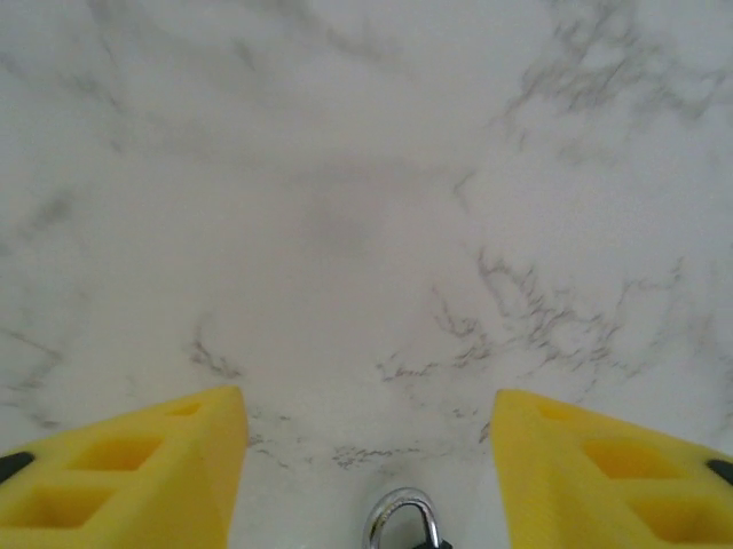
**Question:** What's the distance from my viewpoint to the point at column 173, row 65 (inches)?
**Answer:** 4.6 inches

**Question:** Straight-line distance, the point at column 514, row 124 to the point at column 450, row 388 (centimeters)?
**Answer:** 10.7 centimeters

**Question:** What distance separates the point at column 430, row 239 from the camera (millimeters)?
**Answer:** 154 millimeters

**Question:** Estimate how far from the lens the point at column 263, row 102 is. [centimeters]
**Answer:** 12.7 centimeters

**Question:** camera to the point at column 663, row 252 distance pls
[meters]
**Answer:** 0.230 meters

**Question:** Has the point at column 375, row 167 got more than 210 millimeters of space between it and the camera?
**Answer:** no

